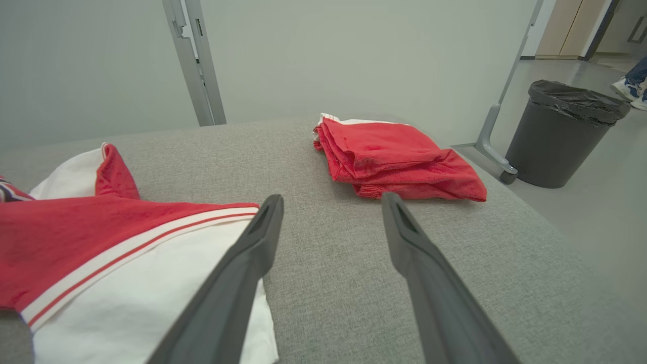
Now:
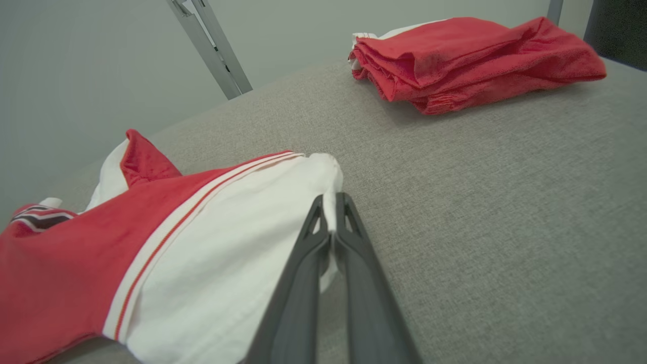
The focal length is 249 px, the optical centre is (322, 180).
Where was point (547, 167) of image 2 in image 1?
hidden
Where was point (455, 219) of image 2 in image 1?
[356, 286]
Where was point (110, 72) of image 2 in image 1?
[85, 61]
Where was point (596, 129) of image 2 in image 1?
[470, 238]
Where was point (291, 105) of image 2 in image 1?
[255, 154]
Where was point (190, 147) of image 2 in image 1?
[149, 166]
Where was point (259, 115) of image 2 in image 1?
[224, 154]
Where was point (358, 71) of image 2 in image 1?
[318, 142]
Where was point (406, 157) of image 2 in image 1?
[335, 227]
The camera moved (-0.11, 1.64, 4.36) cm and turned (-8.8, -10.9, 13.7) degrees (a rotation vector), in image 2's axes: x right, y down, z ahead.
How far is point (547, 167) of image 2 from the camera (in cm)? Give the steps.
In image 1: hidden, so can't triangulate
Depth ~ 15.1 cm
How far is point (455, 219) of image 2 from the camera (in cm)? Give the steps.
In image 1: (356, 286)
Lens distortion: small
With the camera's turn undone = (356, 286) rotated by (8.8, 10.9, -13.7) degrees = (423, 231)
Parallax in x = 423 - 455 = -32 px
Pixels from centre = 423 - 322 = 101 px
Depth = (focal length * move right - pixels from centre * move ahead) / parallax = (249 * (-0.11) - 101 * 4.36) / (-32) = (-27.39 - 440.36) / (-32) = -467.75 / (-32) = 14.6 cm
